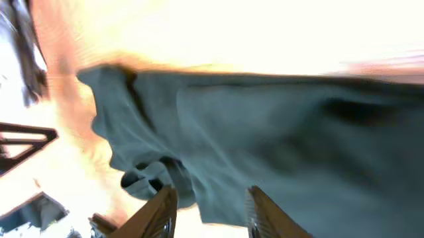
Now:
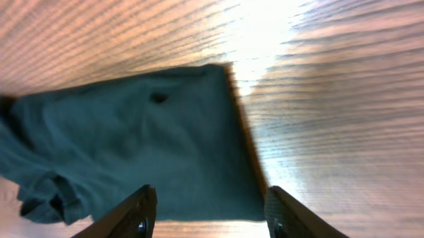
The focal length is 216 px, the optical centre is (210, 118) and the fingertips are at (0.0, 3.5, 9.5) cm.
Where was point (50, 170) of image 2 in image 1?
[159, 151]
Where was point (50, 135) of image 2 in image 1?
[178, 122]
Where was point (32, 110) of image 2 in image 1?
[160, 90]
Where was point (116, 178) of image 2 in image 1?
[242, 182]
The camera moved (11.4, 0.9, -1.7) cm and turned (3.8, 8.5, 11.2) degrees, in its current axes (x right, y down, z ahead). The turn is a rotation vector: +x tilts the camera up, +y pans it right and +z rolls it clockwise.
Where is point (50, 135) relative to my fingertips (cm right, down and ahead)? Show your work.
In image 1: (178, 122)
Lens distortion: small
Corrected for the turn = (178, 122) rotated by (-3.8, -8.5, -11.2) degrees = (147, 146)
Shift in x = 147 - 50 = 97 px
Pixels from centre = 147 - 210 = -63 px
Depth = (focal length * move right - pixels from centre * move ahead) / shift = (216 * 11.4 - (-63) * (-1.7)) / 97 = (2462.4 - 107.1) / 97 = 2355.3 / 97 = 24.3 cm
Right of the camera ≈ -18.3 cm
Down from the camera ≈ 2.0 cm
From the fingertips = (right, down, depth) - fingertips = (-18.3, 2.0, 24.3) - (0.0, 3.5, 9.5) = (-18.3, -1.5, 14.8) cm
Would the fingertips close on that exact spot? no
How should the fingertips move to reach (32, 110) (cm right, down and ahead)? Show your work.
In image 1: (160, 90)
Lens distortion: small
Corrected for the turn = (160, 90) rotated by (-3.8, -8.5, -11.2) degrees = (122, 117)
Shift in x = 122 - 32 = 90 px
Pixels from centre = 122 - 210 = -88 px
Depth = (focal length * move right - pixels from centre * move ahead) / shift = (216 * 11.4 - (-88) * (-1.7)) / 90 = (2462.4 - 149.6) / 90 = 2312.8 / 90 = 25.7 cm
Right of the camera ≈ -21.4 cm
Down from the camera ≈ -1.0 cm
From the fingertips = (right, down, depth) - fingertips = (-21.4, -1.0, 25.7) - (0.0, 3.5, 9.5) = (-21.4, -4.5, 16.2) cm
Would the fingertips close on that exact spot? no
